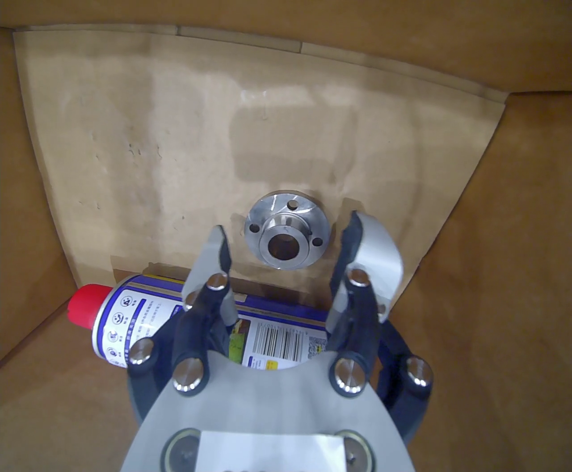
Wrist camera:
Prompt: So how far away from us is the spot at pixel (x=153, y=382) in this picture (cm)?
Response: About 6.3 centimetres

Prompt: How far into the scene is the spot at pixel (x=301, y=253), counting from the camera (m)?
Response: About 0.133 metres

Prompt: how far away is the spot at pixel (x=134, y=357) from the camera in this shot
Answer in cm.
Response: About 6.8 centimetres

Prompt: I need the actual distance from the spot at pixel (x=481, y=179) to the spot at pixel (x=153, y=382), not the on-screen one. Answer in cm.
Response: About 17.4 centimetres

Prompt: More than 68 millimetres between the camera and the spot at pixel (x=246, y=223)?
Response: Yes

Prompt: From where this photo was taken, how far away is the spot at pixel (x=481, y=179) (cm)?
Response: About 11.0 centimetres

